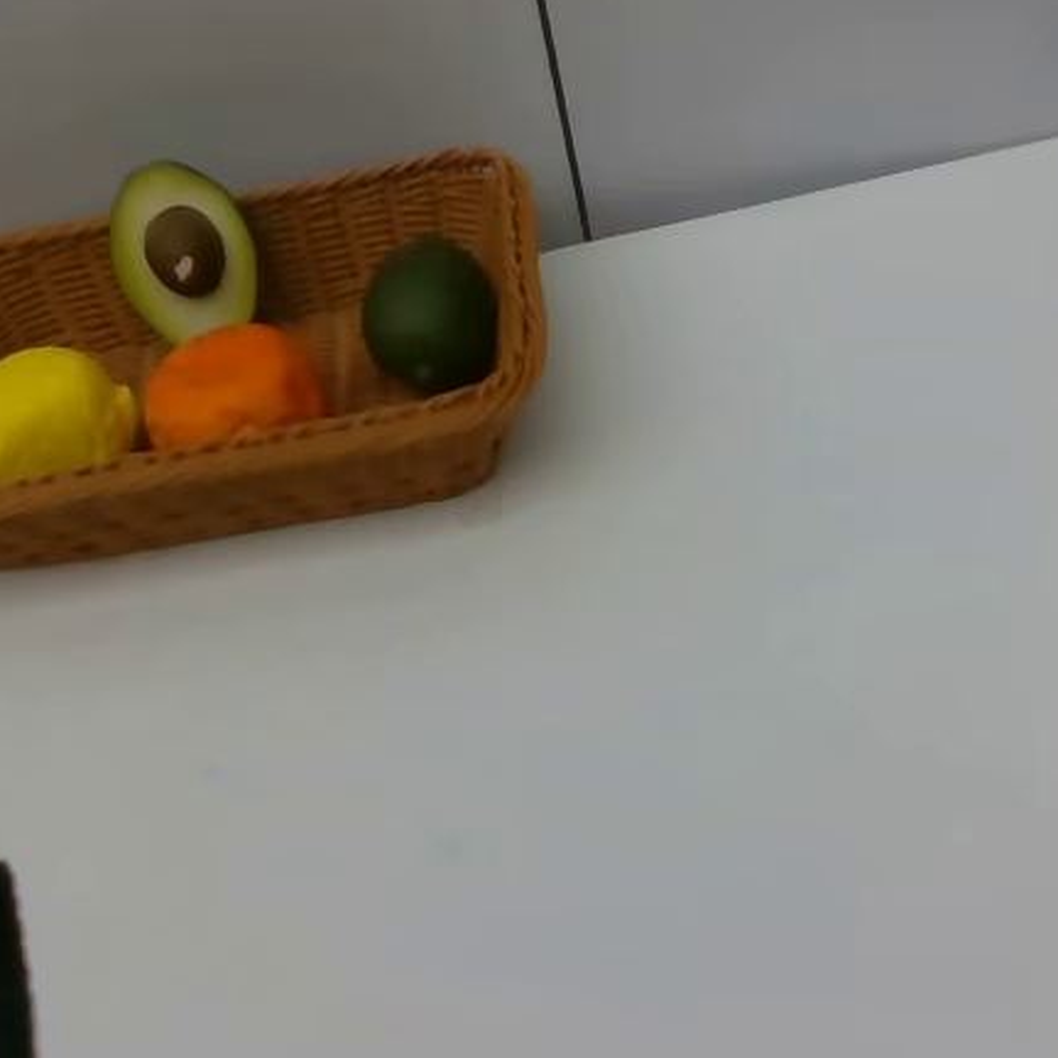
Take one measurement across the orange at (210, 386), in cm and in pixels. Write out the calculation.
Physical size ≈ 7.1 cm
Endpoints: (143, 403), (315, 362)
Apparent size = √((315 - 143)² + (403 - 362)²) = 177 px
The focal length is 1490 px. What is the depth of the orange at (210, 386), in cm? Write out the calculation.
Depth = focal length · physical size / apparent size = 1490 · 7.1 / 177 = 59.8 cm
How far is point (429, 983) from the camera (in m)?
0.456
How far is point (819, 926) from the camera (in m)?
0.448
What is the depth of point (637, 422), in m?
0.621
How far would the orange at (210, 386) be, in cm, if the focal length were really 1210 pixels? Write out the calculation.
Depth = focal length · physical size / apparent size = 1210 · 7.1 / 177 = 48.5 cm
